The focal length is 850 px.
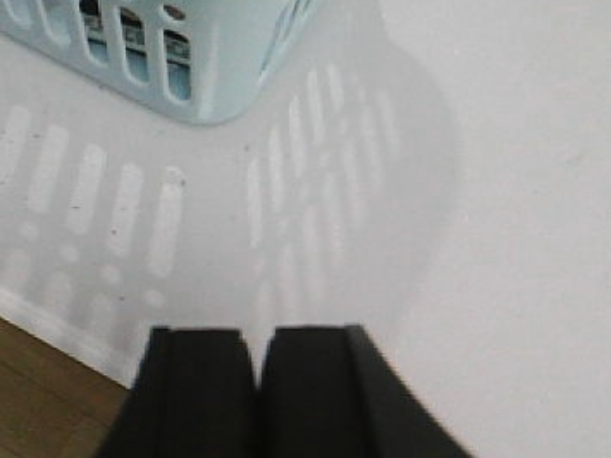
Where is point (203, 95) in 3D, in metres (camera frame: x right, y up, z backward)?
(-0.041, 0.053, -0.335)

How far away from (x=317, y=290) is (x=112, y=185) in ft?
0.319

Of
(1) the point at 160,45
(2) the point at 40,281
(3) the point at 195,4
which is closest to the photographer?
(3) the point at 195,4

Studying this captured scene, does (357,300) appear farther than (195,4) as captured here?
Yes

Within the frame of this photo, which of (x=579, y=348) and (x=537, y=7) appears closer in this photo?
(x=579, y=348)

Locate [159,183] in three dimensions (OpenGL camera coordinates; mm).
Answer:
(-63, 19, -360)

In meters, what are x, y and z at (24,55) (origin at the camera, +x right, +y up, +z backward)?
(-0.128, 0.078, -0.374)

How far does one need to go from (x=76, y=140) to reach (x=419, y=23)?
176 millimetres

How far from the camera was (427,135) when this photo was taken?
39.0cm

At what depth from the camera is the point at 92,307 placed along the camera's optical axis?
1.095 ft

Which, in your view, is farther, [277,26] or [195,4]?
[277,26]

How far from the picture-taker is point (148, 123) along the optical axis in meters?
0.370

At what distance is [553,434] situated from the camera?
0.341m

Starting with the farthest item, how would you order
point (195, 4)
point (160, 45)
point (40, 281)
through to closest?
point (40, 281) → point (160, 45) → point (195, 4)

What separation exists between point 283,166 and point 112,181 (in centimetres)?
7.5

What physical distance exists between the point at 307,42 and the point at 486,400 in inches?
7.07

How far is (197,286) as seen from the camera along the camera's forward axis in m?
0.344

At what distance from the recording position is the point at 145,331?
333 mm

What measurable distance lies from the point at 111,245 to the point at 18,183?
49 mm

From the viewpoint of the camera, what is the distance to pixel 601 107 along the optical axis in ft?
1.345

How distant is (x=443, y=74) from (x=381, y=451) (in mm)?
338

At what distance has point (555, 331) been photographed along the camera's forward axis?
1.178 feet

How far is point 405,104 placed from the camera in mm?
395
